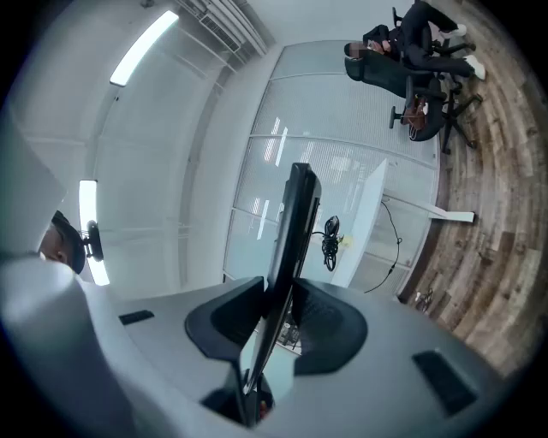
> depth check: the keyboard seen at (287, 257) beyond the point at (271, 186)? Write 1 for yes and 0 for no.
0
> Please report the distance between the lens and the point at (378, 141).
0.939 metres
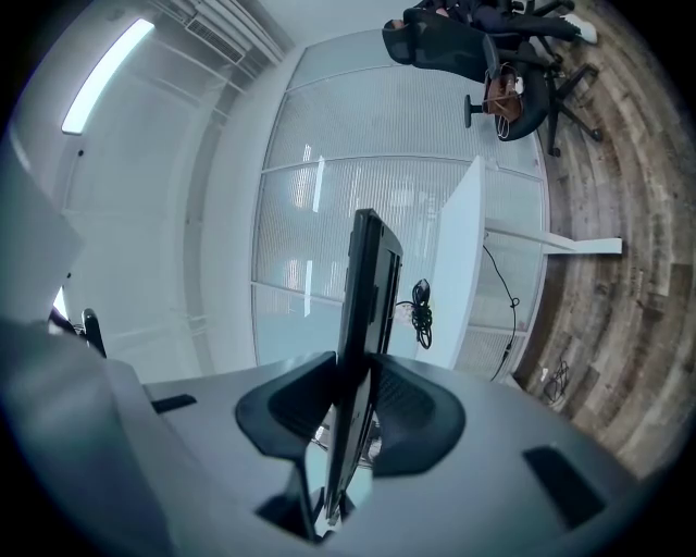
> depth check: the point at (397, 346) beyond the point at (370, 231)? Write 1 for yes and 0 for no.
1
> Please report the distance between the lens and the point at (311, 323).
1.212 metres
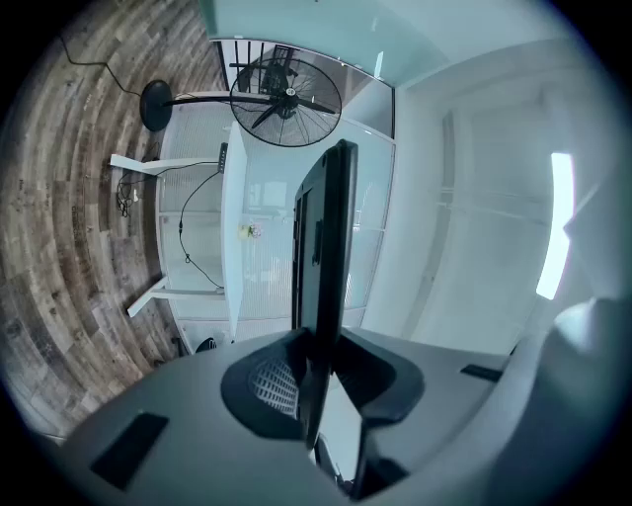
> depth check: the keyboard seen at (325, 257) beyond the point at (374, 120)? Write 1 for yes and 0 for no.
0
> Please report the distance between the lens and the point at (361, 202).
1.412 metres
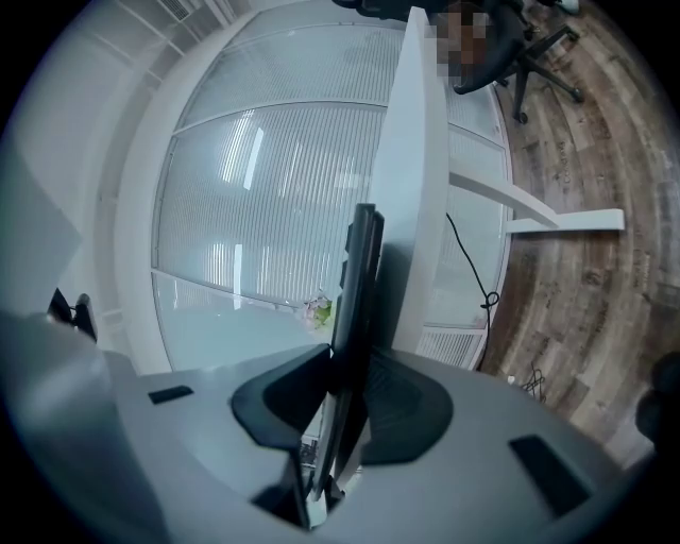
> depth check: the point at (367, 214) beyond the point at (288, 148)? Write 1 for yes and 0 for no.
0
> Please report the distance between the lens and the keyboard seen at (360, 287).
0.086 metres
